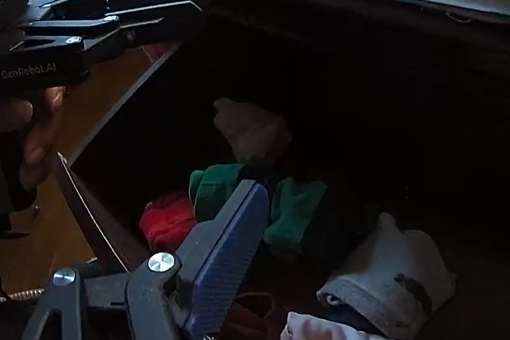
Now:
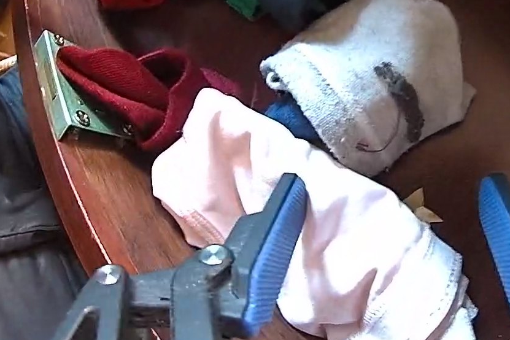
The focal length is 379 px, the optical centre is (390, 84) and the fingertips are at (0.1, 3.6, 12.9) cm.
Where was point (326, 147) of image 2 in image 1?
[377, 330]
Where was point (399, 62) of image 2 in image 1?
[408, 272]
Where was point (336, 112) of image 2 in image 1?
[379, 308]
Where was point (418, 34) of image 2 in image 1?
[414, 253]
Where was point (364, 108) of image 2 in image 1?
[395, 302]
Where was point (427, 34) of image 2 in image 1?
[419, 251]
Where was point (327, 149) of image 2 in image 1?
[379, 331]
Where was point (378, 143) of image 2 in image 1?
[408, 320]
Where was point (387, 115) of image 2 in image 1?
[410, 303]
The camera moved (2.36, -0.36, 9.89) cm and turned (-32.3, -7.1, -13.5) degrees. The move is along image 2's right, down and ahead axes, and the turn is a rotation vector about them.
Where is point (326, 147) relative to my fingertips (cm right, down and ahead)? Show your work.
In image 1: (377, 330)
Lens distortion: too large to triangulate
Depth ≈ 13.5 cm
Right of the camera = (x − centre x) × depth / focal length = (326 − 390) × 13.5 / 379 = -2.3 cm
Down from the camera = (y − centre y) × depth / focal length = (147 − 84) × 13.5 / 379 = 2.2 cm
Offset = (right, down, depth) − fingertips = (-2.3, 2.2, 13.5) − (0.1, 3.6, 12.9) = (-2.4, -1.4, 0.6) cm
Is that point where the fingertips would close? maybe
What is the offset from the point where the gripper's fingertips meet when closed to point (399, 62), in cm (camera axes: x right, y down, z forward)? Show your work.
In image 1: (408, 272)
Lens distortion: too large to triangulate
Depth ≈ 13.8 cm
Right of the camera = (x − centre x) × depth / focal length = (399 − 390) × 13.8 / 379 = 0.3 cm
Down from the camera = (y − centre y) × depth / focal length = (62 − 84) × 13.8 / 379 = -0.8 cm
Offset = (right, down, depth) − fingertips = (0.3, -0.8, 13.8) − (0.1, 3.6, 12.9) = (0.2, -4.4, 0.9) cm
Is that point where the fingertips would close? no
